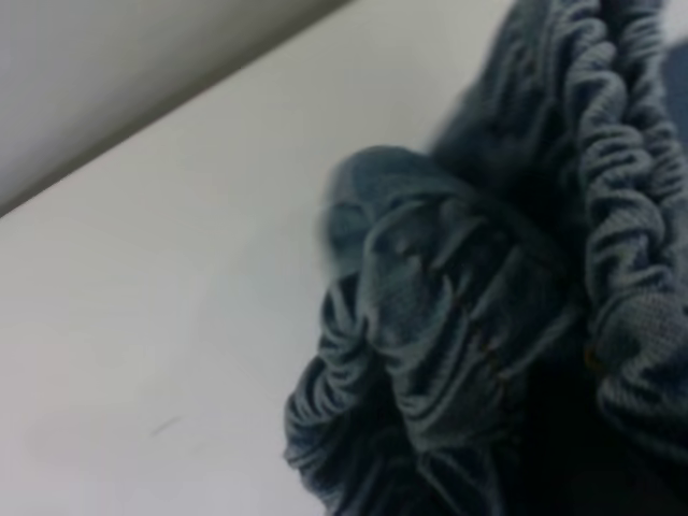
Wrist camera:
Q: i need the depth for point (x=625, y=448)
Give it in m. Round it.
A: 0.10 m
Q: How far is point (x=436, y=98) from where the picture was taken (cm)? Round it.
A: 31 cm
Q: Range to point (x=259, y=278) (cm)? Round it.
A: 32 cm
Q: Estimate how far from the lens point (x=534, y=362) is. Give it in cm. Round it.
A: 12 cm
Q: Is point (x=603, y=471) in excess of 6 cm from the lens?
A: yes
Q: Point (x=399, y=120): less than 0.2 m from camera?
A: no
